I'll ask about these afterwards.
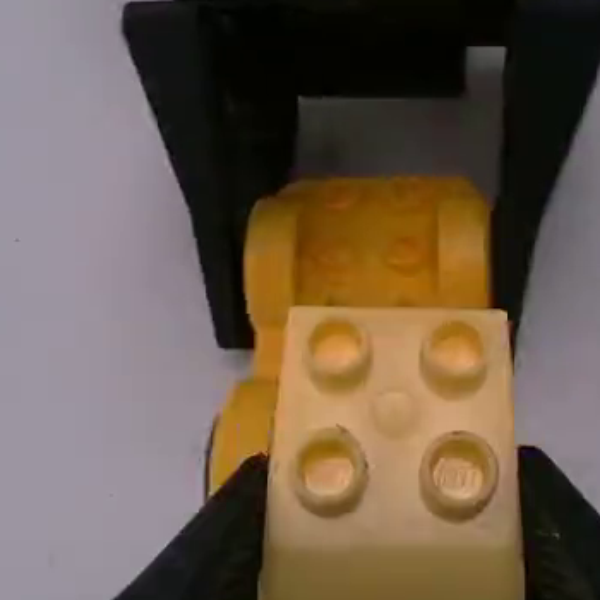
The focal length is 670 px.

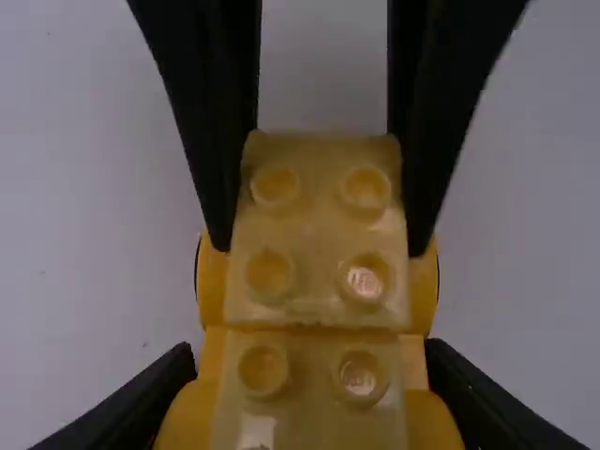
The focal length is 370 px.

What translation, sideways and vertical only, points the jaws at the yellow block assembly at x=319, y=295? Right by 0.2 cm, up by 3.3 cm.
